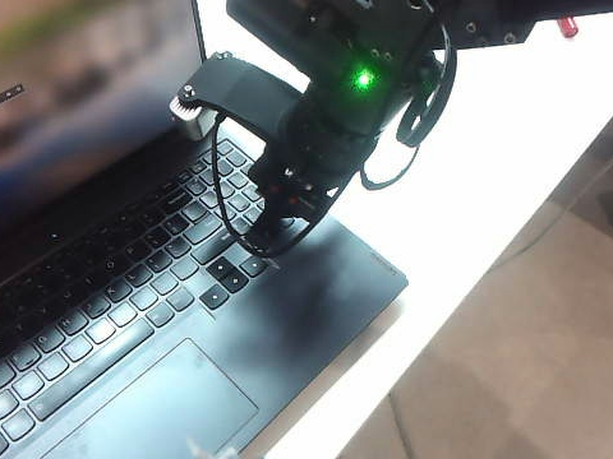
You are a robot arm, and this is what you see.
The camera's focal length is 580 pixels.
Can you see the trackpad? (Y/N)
Y
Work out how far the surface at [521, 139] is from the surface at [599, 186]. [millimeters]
Approximately 1153 millimeters.
